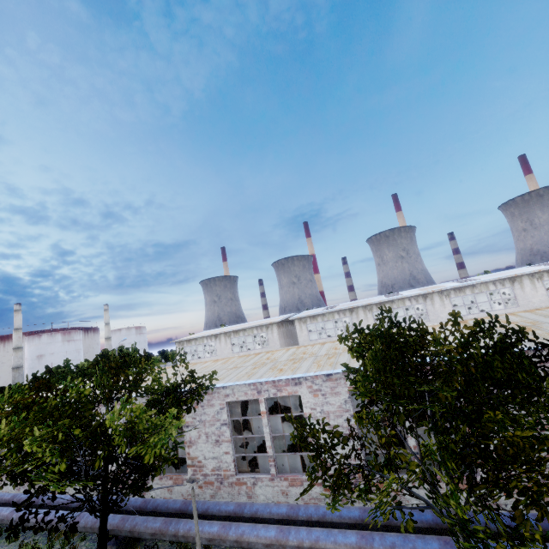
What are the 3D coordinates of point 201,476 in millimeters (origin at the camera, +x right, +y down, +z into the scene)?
(-3423, 9429, 12812)

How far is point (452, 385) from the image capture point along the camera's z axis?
15.9 ft

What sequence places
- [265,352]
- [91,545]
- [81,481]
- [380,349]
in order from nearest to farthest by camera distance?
[380,349], [81,481], [91,545], [265,352]

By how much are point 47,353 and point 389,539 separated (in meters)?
94.5

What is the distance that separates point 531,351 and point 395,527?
23.1 ft

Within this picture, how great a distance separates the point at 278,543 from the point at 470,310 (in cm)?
4526

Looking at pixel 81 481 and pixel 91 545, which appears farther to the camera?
pixel 91 545

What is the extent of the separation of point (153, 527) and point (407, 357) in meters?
10.8

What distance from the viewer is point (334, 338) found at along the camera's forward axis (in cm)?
3300

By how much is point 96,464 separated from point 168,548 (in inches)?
236

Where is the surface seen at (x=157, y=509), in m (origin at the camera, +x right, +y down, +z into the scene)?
(-4.61, 9.23, 10.80)

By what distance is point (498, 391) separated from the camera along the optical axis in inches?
227

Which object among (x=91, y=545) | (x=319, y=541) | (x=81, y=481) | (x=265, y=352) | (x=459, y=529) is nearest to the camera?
(x=459, y=529)

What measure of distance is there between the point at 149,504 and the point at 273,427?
1076 centimetres

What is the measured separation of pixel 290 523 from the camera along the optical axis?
8.95 meters

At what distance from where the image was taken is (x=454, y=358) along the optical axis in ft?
16.2

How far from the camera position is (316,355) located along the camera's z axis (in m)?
14.4

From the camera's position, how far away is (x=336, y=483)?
16.6 feet

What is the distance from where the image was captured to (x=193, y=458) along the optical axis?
1307 cm

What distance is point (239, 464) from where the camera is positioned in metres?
15.5

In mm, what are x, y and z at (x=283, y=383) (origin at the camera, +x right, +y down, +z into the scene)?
(392, 4756, 11938)

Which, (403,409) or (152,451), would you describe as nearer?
(403,409)
